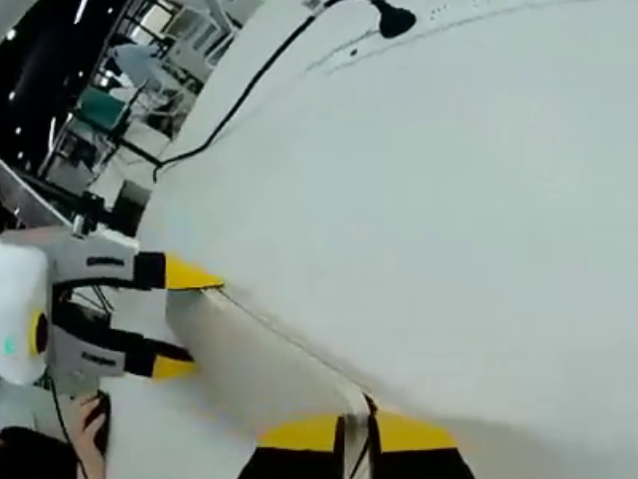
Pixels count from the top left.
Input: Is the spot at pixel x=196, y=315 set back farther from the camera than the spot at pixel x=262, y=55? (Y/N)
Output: N
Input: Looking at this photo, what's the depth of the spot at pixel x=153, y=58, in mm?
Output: 2595mm
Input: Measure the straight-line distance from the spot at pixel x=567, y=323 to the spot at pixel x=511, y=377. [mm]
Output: 34mm
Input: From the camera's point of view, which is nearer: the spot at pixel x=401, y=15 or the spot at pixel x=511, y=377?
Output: The spot at pixel x=511, y=377
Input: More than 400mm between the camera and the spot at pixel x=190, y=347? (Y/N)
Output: N
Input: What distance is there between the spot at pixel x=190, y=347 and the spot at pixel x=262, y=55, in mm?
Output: 483mm
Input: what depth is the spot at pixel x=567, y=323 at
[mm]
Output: 109mm
